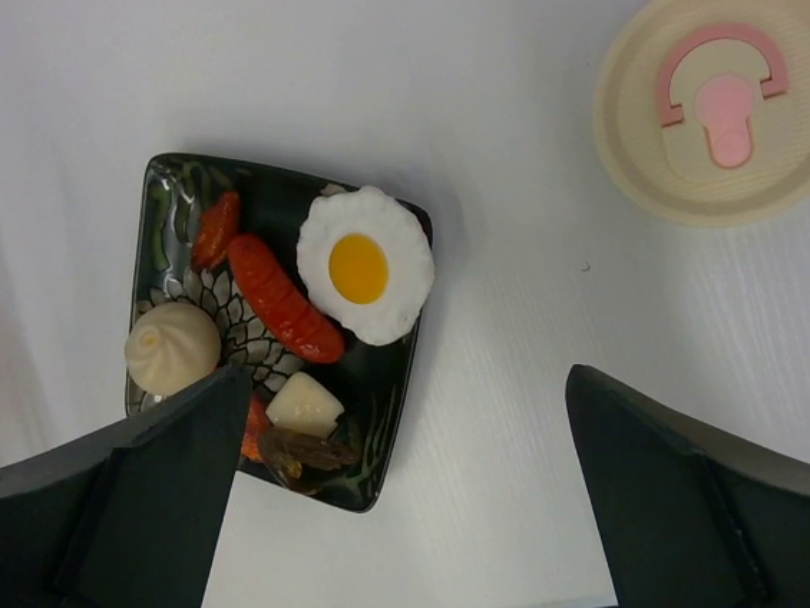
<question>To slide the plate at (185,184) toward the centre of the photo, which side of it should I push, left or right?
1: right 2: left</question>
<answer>2</answer>
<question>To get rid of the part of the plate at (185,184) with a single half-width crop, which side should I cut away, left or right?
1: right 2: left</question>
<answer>2</answer>
